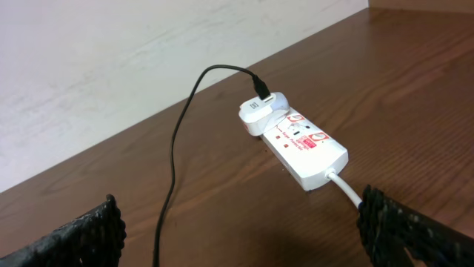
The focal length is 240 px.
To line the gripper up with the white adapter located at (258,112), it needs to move 0.031m to the right.
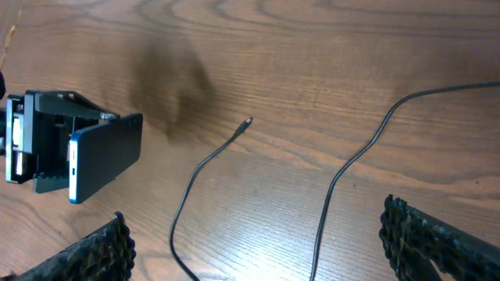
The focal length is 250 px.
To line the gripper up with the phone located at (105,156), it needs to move 0.164m to the left.
